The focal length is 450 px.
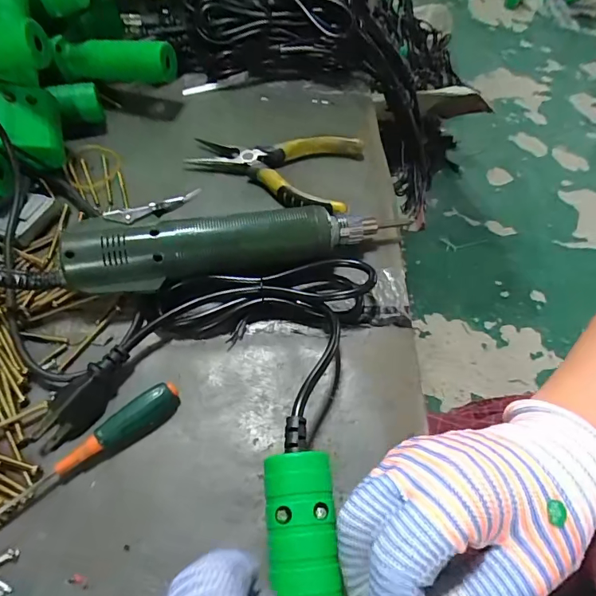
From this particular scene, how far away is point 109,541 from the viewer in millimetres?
240

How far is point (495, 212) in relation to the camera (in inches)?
55.97

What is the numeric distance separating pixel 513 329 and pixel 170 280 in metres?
1.113

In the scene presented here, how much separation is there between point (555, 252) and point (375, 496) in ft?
4.550

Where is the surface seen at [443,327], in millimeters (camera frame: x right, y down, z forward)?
(393, 81, 1201)

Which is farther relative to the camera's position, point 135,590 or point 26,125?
point 26,125

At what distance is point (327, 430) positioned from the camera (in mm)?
275

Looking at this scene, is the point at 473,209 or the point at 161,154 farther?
the point at 473,209

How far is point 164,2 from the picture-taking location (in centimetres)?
50.4

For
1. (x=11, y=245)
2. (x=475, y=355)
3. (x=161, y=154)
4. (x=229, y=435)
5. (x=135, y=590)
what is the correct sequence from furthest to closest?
1. (x=475, y=355)
2. (x=161, y=154)
3. (x=11, y=245)
4. (x=229, y=435)
5. (x=135, y=590)

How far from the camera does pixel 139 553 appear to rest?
0.237 m

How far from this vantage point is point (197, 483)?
0.258 m

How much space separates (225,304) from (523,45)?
232.3cm

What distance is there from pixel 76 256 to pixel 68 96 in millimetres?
203

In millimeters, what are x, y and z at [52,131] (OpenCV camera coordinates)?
(-201, -136, 364)

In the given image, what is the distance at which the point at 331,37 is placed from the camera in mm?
458

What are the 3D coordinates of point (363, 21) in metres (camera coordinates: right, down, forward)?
(0.068, -0.288, 0.463)

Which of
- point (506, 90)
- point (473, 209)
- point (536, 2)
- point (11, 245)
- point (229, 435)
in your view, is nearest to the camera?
point (229, 435)

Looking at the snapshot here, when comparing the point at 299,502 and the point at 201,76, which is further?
the point at 201,76

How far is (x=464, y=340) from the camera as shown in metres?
1.180

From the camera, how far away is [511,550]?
17.4cm

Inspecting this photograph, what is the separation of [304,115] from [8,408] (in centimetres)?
36.1

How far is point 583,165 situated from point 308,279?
65.67 inches
